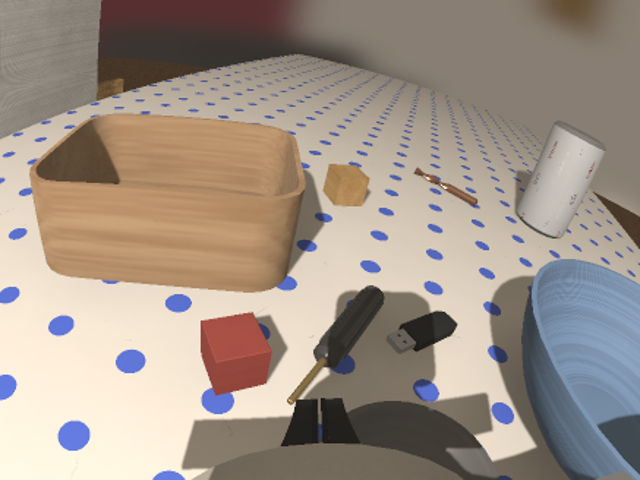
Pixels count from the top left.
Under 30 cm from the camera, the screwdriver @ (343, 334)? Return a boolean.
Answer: true
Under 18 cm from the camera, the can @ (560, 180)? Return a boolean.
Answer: false
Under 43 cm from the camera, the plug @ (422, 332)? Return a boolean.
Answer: true
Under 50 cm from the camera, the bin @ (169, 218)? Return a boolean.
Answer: true
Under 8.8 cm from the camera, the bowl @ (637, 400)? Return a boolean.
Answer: false
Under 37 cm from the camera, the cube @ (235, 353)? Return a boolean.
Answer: true
